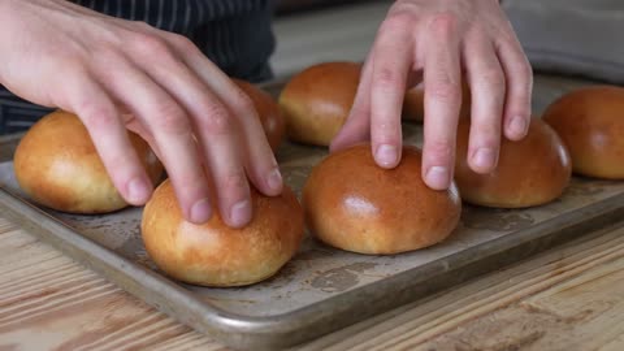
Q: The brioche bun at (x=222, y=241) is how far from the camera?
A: Around 76.0 cm.
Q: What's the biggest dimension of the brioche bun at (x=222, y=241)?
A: Around 8.8 cm.
